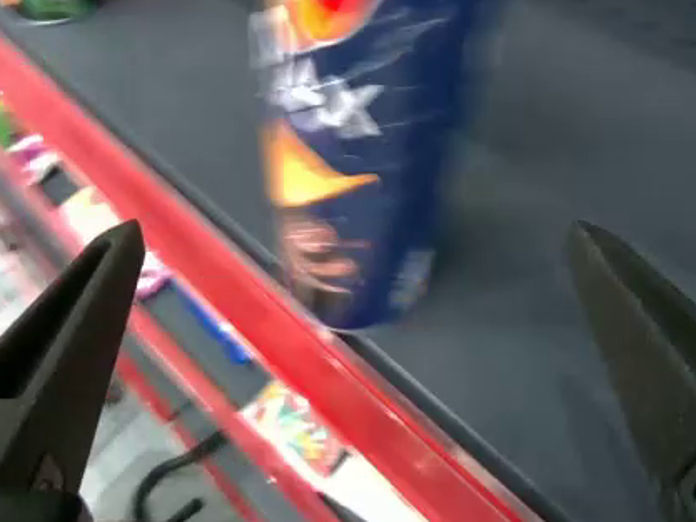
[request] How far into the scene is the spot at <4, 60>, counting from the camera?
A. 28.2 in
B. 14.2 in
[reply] B
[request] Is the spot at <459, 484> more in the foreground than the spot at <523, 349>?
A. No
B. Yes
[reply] B
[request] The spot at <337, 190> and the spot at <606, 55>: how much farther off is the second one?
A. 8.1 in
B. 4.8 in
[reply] A
